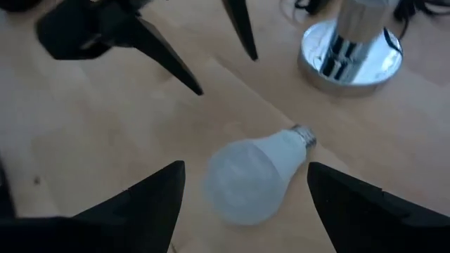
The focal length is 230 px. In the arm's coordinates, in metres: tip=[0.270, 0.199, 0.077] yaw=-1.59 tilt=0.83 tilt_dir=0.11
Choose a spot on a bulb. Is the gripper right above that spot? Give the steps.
Bulb: at (254, 165)
Spot straight below the gripper: (251, 183)
Offset right in the image: about 0.002 m
Offset up in the image: about 0.011 m
Image right, in the arm's axes = (cos(yaw), sin(yaw)) = (cos(-1.59), sin(-1.59)) = (-0.019, -1.000)
Image up, in the arm's axes = (-sin(yaw), cos(yaw)) = (1.000, -0.019)
Move = offset right * image right + offset up * image up = 0.002 * (-0.019, -1.000) + 0.011 * (1.000, -0.019) = (0.011, -0.002) m
Goal = tip + move = (0.270, 0.199) + (0.011, -0.002) = (0.281, 0.197) m
Length of the move = sqrt(0.011^2 + (-0.002)^2) = 0.011 m
Lined up (within 0.02 m)? 0.011 < 0.02, so yes
